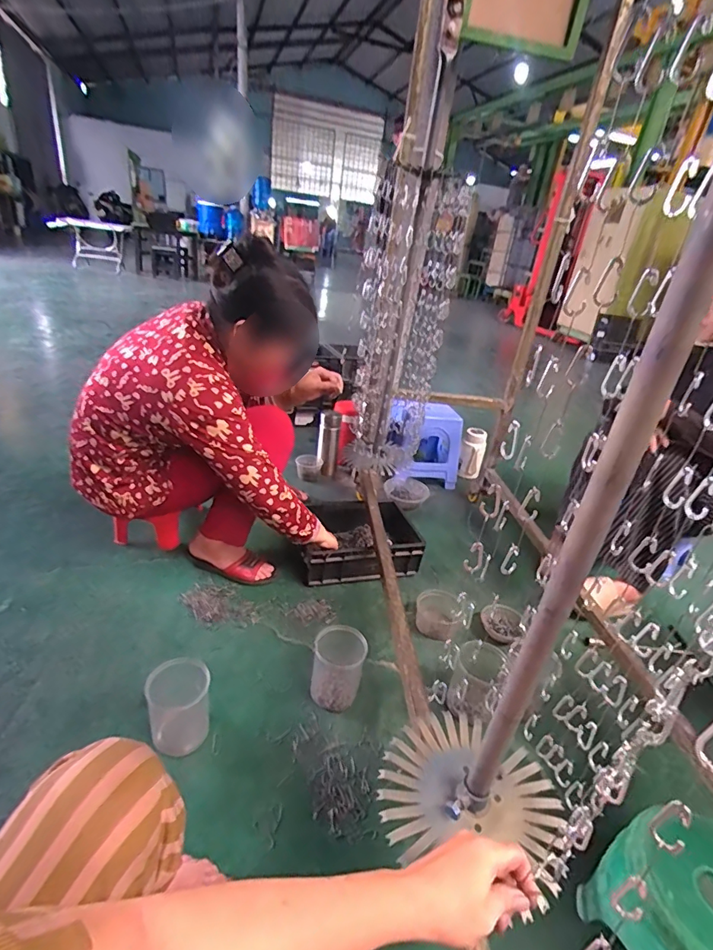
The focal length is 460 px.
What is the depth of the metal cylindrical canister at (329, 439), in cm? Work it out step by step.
Opposite edges: (332, 409), (325, 477)
Actual size ≈ 26.4 cm
Apparent size = √((332 - 325)² + (477 - 409)²) = 68 px
Depth = focal length · actual size / apparent size = 460 · 26.4 / 68 = 178.6 cm
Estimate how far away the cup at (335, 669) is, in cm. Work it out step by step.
Opposite edges: (346, 625), (325, 710)
Actual size ≈ 17.6 cm
Apparent size = √((346 - 325)² + (710 - 625)²) = 88 px
Depth = focal length · actual size / apparent size = 460 · 17.6 / 88 = 92.0 cm
